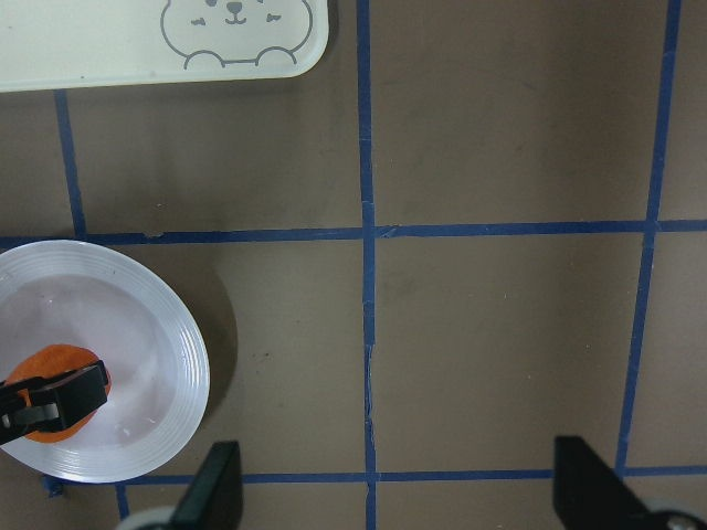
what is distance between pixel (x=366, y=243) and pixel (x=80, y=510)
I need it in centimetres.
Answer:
39.2 cm
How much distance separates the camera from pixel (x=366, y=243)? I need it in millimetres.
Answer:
434 mm
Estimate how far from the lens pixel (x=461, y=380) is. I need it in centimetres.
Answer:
46.5 cm
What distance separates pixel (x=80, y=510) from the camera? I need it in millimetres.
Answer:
503 mm
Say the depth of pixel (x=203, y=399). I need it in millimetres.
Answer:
438 mm
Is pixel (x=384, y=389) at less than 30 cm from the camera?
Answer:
no
